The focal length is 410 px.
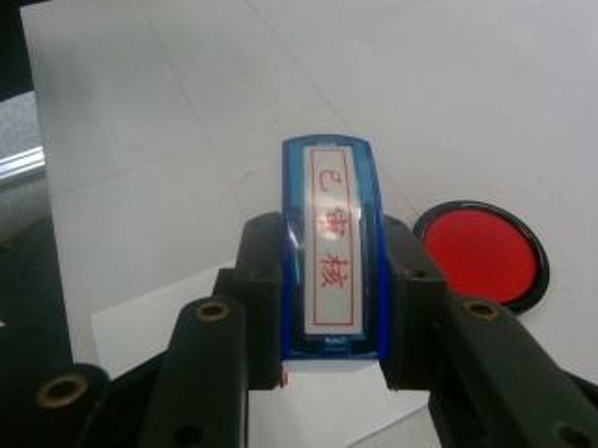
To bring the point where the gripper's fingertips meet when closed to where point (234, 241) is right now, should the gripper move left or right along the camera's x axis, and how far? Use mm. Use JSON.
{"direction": "left", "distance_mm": 42}

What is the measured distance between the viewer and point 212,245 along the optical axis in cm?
23.0

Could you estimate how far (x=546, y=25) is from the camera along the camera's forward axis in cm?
35.1

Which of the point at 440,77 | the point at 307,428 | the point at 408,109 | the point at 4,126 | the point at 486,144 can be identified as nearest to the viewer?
the point at 307,428

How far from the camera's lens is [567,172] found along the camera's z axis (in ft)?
0.850

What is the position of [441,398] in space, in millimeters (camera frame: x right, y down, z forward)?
(25, 31, 73)

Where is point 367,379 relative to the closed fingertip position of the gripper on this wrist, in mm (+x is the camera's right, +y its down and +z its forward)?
(26, 66, 75)

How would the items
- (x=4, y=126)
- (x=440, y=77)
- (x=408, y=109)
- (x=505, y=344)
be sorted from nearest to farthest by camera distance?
(x=505, y=344) → (x=408, y=109) → (x=440, y=77) → (x=4, y=126)

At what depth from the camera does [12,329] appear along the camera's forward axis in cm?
24.8

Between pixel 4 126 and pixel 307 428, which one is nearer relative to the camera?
pixel 307 428

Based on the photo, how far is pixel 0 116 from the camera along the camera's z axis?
51.87 inches

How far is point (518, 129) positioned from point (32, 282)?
0.361 meters

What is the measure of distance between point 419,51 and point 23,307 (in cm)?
35.3

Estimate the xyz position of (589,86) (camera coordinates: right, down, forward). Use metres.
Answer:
(0.215, -0.102, 0.306)

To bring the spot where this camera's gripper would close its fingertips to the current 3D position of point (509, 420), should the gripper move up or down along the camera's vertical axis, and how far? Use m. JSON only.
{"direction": "down", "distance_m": 0.017}

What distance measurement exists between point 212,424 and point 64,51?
39.0 cm

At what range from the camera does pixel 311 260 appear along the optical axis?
0.086 m

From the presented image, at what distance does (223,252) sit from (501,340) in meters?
0.180

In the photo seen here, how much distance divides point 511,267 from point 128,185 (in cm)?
22.6

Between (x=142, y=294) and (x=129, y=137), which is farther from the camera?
(x=129, y=137)

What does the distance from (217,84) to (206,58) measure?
0.037 meters

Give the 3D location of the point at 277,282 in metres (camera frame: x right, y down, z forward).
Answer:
(-0.004, 0.011, 0.076)

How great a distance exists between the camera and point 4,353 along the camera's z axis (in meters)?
0.230

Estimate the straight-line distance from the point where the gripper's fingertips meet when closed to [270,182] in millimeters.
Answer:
149

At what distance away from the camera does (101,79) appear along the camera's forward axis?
31.7 cm

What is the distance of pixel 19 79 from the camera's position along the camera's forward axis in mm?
1063
